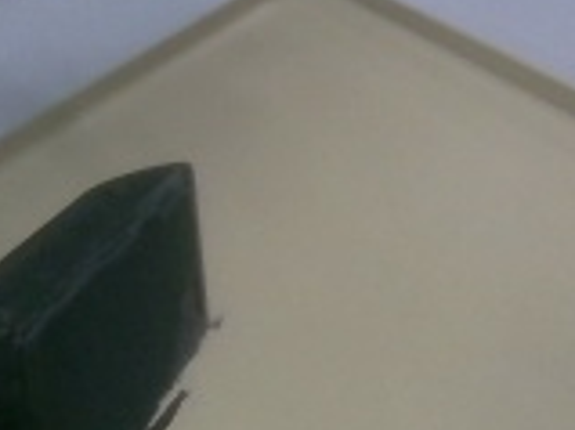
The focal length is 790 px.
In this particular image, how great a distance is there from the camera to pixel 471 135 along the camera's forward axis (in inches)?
11.91

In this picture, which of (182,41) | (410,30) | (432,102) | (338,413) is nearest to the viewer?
(338,413)

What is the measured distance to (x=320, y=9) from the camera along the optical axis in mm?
403

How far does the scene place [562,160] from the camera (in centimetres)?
27.6

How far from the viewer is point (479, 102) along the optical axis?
313 millimetres

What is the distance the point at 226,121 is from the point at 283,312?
0.384ft

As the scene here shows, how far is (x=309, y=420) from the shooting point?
0.25 meters

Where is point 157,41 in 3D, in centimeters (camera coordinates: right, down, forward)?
(-6.3, -8.8, 41.0)

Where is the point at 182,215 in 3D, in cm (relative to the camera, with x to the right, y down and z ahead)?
(-1.1, 0.0, 9.4)

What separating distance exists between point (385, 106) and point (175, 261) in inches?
10.01

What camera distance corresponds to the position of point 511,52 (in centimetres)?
33.2

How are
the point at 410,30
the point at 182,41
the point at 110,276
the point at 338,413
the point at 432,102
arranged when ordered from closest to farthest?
1. the point at 110,276
2. the point at 338,413
3. the point at 432,102
4. the point at 410,30
5. the point at 182,41

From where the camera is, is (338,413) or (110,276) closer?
(110,276)

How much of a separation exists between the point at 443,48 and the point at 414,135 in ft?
0.18

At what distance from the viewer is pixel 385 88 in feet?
1.12

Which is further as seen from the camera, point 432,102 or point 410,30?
point 410,30

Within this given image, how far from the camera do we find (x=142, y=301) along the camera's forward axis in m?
0.09

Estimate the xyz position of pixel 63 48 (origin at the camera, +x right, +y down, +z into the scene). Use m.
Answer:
(-0.123, -0.095, 0.470)

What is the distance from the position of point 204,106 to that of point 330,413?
0.18 m

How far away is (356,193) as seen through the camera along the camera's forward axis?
0.30 meters

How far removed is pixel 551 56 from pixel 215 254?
0.16 m

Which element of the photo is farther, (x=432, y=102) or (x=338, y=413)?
(x=432, y=102)

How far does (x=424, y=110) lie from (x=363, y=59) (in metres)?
0.05
